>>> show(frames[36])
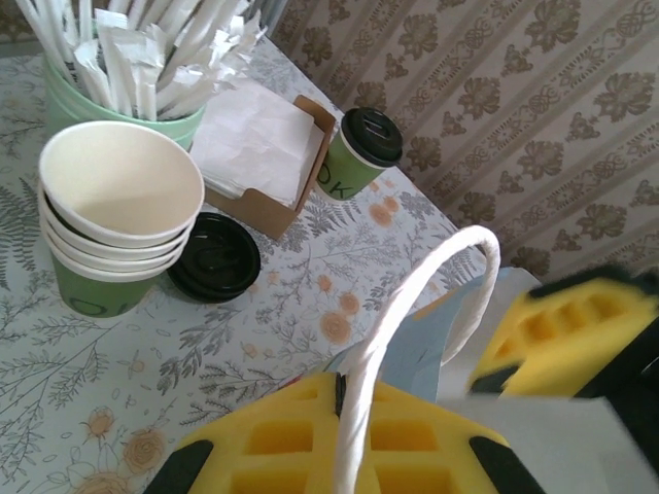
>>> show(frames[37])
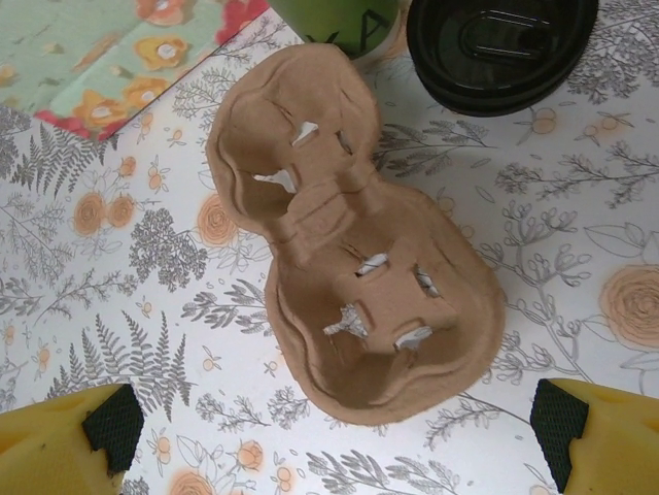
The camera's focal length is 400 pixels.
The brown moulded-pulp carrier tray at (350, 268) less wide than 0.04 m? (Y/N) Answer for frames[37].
N
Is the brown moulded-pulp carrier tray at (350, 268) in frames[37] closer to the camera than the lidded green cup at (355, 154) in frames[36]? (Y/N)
Y
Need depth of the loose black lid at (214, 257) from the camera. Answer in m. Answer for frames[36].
0.398
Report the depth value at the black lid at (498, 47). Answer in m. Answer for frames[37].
0.214
